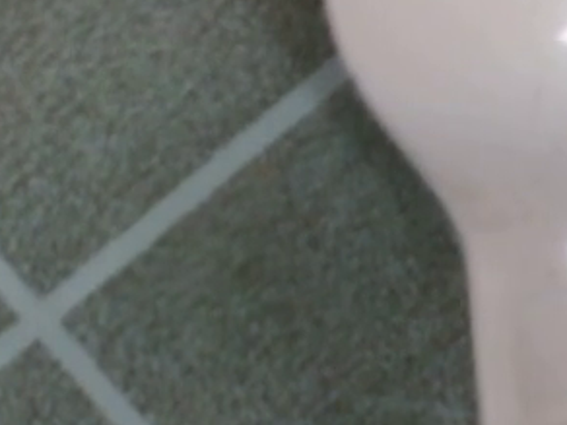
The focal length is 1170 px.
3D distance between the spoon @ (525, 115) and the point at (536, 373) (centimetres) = 2.5
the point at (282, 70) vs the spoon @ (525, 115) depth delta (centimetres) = 2.2
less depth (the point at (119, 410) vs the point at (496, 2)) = point at (496, 2)
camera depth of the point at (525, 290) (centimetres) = 10.5
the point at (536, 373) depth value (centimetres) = 10.7
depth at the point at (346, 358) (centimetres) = 12.2
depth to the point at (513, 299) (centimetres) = 10.6
